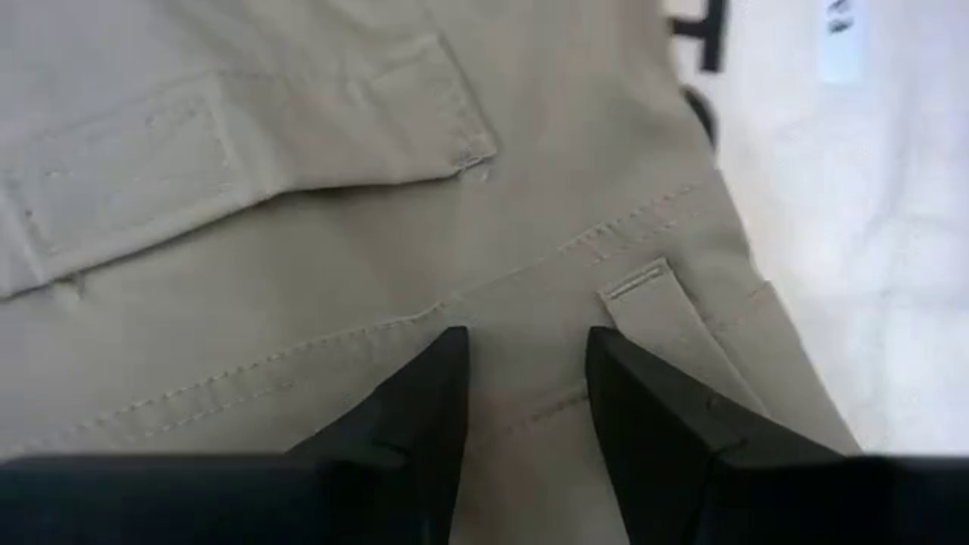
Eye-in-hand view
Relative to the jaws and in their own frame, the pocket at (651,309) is 2.7 cm right, 1.0 cm up and 0.4 cm forward.
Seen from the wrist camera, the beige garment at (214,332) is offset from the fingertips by 6.9 cm left.
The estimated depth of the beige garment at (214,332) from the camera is 10.5 cm.
